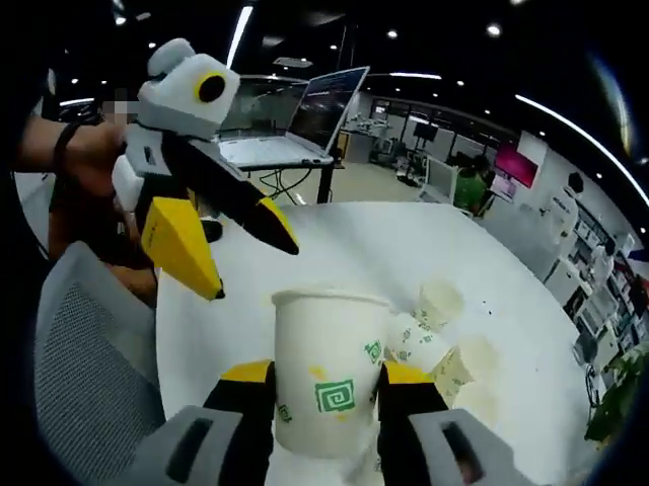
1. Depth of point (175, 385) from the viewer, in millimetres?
170 mm
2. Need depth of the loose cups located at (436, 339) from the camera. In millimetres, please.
221 mm
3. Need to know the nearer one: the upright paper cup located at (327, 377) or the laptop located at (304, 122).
the upright paper cup
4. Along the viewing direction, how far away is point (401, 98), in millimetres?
4207 mm
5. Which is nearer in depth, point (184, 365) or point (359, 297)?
point (359, 297)
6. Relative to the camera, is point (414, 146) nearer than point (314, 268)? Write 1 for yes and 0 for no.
0
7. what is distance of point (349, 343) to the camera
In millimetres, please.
80 mm
